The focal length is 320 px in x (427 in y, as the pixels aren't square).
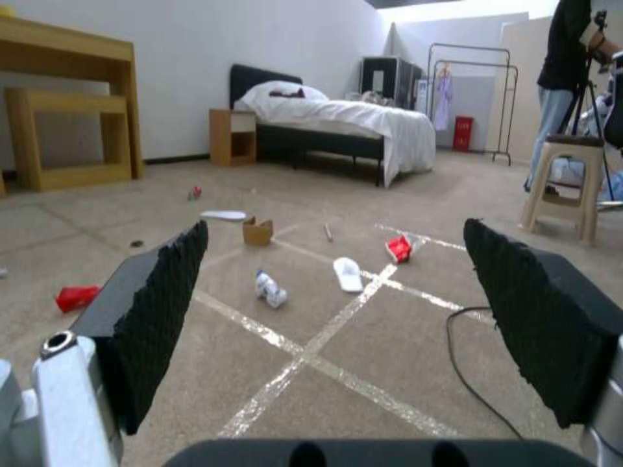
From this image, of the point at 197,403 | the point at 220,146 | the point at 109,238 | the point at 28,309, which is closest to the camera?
the point at 197,403

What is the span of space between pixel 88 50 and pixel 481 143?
6.086 m

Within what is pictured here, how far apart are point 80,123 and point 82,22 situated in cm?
58.3

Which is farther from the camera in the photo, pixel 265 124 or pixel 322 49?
pixel 322 49

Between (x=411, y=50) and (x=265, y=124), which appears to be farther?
(x=411, y=50)

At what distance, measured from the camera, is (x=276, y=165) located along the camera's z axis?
11.759 ft

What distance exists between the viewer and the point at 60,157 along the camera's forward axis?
96.94 inches

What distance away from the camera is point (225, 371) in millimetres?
787

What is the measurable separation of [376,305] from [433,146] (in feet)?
10.598

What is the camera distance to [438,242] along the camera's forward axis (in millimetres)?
1712

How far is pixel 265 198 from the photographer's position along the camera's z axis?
226.9 cm

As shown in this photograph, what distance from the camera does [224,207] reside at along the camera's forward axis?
2017 mm

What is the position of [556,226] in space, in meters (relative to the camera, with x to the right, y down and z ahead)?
(1.619, -0.034, 2.102)

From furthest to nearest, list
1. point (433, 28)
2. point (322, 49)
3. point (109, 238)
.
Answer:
point (433, 28) > point (322, 49) > point (109, 238)

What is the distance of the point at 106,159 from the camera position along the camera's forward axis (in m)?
2.627

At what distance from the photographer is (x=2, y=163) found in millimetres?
2205

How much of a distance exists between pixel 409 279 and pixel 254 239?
2.346 ft

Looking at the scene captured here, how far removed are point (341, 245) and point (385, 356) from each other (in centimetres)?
73.8

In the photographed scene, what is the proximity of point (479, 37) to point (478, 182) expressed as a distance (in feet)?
12.442

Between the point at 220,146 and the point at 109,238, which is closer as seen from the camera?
the point at 109,238

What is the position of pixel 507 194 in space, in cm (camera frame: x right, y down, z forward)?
(183.0, -27.8, 298.4)

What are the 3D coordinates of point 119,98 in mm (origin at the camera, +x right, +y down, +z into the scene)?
(-1465, -766, 2372)

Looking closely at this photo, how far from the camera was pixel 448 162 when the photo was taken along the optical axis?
4.677 metres
